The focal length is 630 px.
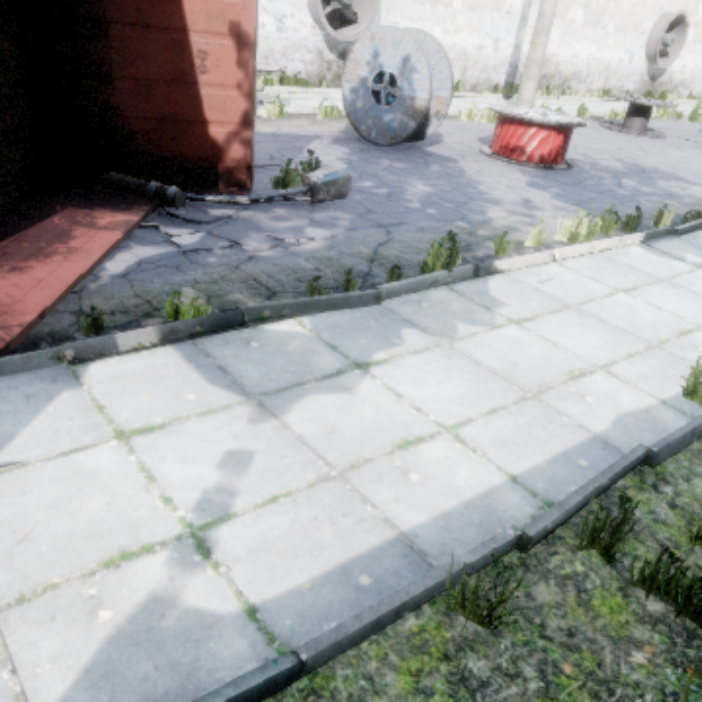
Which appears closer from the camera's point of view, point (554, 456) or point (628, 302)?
point (554, 456)

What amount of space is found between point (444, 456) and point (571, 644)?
1526 millimetres

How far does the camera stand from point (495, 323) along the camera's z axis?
6282mm

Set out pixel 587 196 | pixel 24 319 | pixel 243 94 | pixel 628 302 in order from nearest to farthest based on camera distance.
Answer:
pixel 24 319 → pixel 628 302 → pixel 243 94 → pixel 587 196

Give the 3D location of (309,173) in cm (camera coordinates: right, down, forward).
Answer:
(-58, -243, 910)

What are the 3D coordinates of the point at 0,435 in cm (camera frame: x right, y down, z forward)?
(-216, 54, 384)

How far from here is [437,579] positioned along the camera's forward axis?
3.06 meters

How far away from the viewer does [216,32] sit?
7.99 meters

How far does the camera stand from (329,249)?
760 centimetres

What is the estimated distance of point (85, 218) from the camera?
714 centimetres

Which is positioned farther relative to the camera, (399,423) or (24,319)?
(24,319)

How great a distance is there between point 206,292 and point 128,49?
3.53m

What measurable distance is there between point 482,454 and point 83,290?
3.91m

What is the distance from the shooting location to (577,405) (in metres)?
5.05

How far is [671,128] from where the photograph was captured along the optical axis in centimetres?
2246

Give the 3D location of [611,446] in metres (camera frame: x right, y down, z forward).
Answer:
(1.93, 0.73, 4.57)

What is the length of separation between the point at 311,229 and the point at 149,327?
140 inches

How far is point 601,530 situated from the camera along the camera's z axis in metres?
3.51

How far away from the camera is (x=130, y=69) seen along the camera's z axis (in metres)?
7.81

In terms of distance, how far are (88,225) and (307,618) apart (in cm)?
546

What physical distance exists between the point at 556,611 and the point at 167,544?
6.84 feet

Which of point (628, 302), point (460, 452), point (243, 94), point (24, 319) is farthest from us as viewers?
point (243, 94)

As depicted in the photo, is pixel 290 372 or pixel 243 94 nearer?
pixel 290 372
